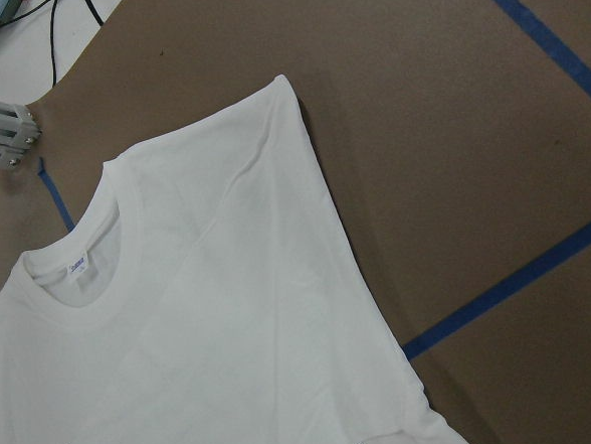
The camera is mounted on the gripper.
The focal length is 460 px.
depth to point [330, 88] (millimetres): 341
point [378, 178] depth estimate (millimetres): 322
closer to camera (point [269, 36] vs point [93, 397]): point [269, 36]
